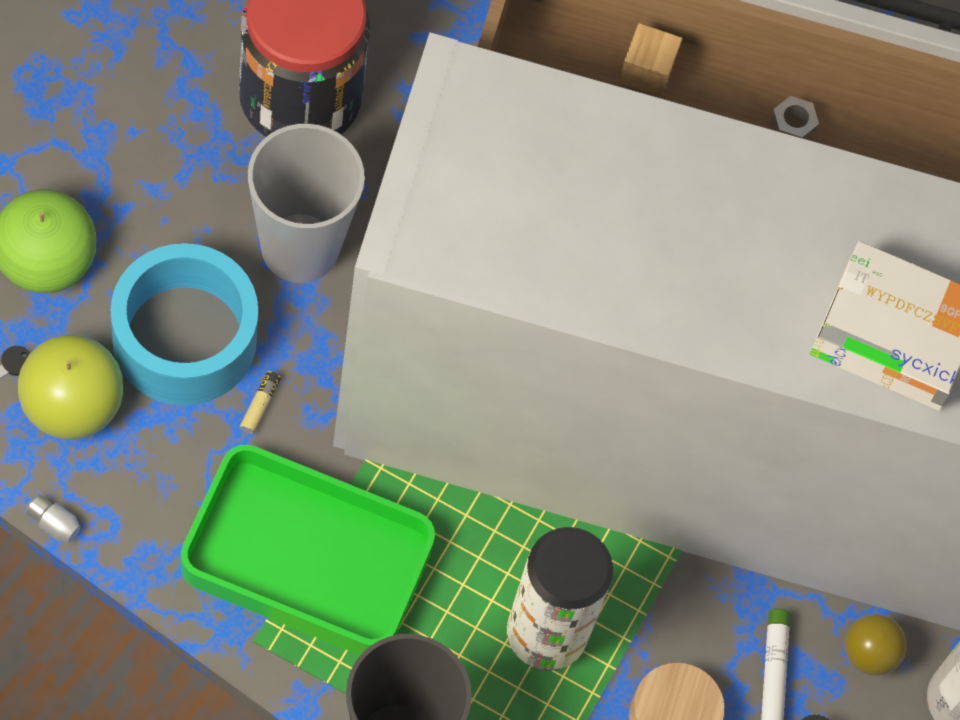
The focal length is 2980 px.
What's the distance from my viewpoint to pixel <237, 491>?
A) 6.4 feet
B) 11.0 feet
A
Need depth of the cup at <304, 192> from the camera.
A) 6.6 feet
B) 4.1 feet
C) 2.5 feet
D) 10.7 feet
A
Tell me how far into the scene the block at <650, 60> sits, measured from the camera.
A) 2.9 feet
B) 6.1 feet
B
